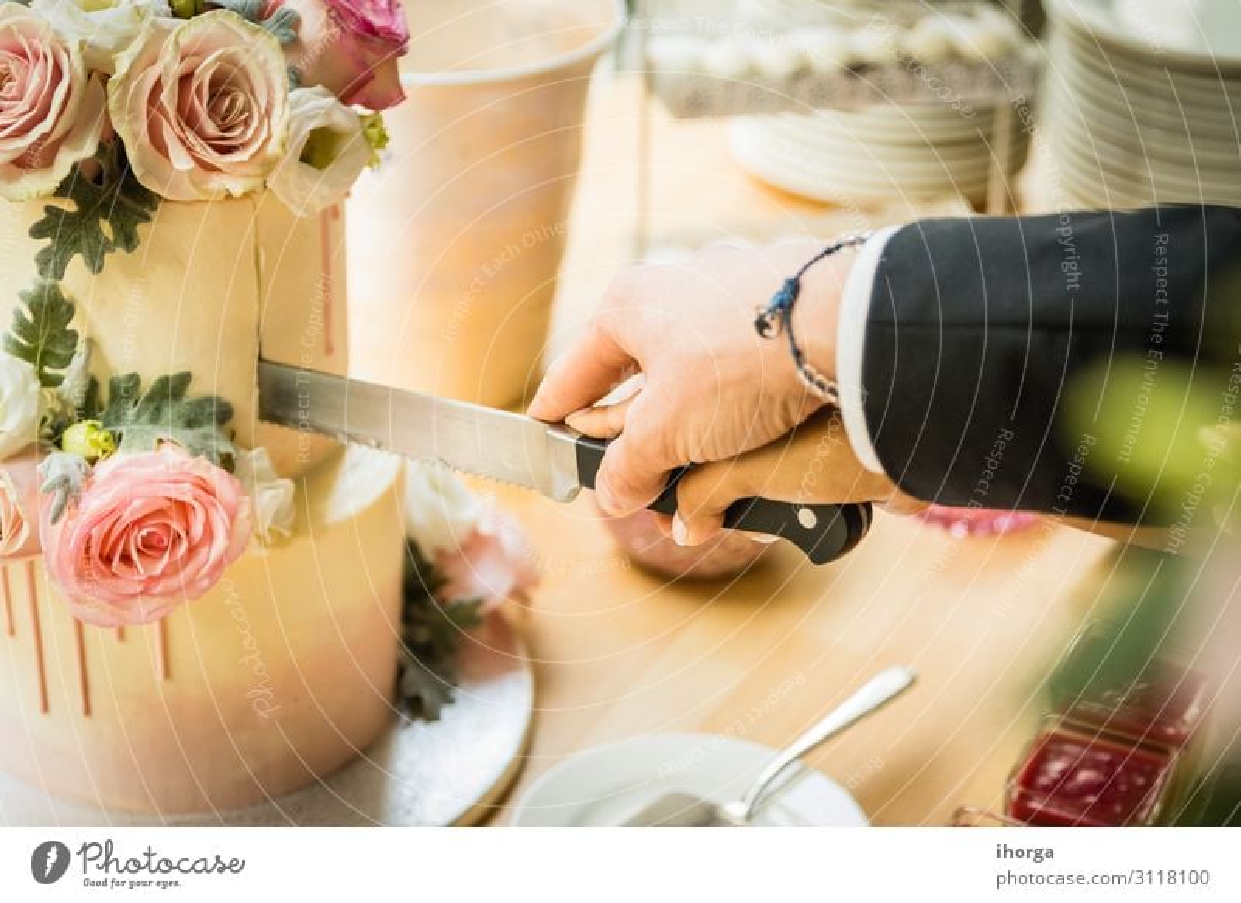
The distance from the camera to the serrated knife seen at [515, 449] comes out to 857 mm.
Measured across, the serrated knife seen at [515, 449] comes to 28 mm.
